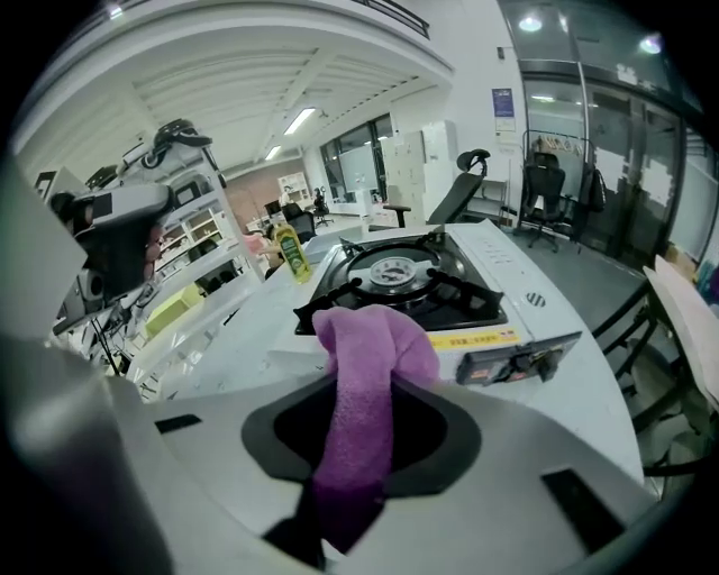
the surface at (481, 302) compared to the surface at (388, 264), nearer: surface at (481, 302)
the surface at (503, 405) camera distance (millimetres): 124
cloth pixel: (370, 370)
